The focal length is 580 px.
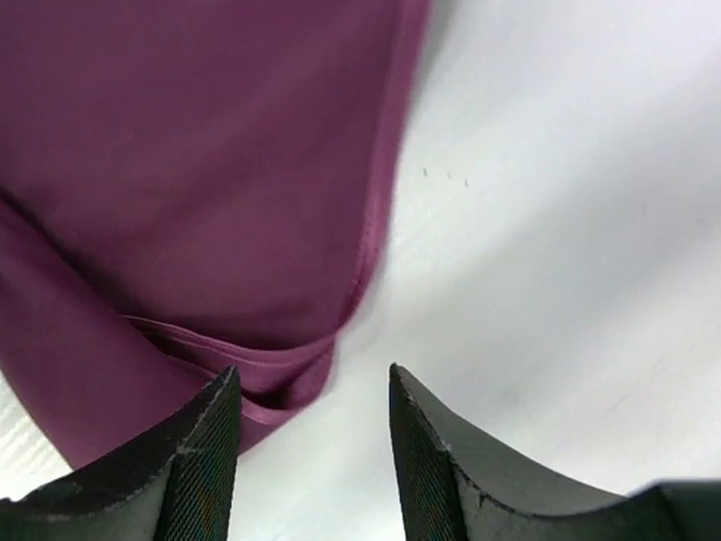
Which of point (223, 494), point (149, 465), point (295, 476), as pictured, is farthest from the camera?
point (295, 476)

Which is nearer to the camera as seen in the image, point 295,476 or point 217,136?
point 217,136

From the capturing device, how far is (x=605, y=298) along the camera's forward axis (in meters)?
0.198

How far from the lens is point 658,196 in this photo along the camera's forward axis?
7.43 inches

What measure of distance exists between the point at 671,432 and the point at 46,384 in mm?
222

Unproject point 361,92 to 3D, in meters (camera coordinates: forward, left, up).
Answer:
(0.183, 0.000, 0.056)

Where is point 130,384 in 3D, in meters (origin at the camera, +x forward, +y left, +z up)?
(0.197, 0.081, -0.040)

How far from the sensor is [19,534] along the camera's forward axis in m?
0.039

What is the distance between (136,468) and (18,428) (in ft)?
0.632

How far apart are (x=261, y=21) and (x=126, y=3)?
4.4 centimetres

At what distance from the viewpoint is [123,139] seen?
0.188m

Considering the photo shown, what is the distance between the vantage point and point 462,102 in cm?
18.4

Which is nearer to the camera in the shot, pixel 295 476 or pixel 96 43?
pixel 96 43

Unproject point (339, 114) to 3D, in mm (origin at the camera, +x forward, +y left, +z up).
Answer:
(185, 7, 50)

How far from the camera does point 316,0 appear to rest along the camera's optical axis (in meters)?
0.176

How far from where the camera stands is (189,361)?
20.8 cm

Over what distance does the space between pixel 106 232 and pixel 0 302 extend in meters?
0.043

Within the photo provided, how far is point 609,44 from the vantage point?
0.584 ft

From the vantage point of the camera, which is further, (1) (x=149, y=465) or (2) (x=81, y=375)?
(2) (x=81, y=375)

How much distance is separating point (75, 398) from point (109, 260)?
50 millimetres

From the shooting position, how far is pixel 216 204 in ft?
0.635

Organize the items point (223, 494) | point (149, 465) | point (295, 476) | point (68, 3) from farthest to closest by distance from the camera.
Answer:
1. point (295, 476)
2. point (68, 3)
3. point (223, 494)
4. point (149, 465)

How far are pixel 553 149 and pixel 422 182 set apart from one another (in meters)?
0.042
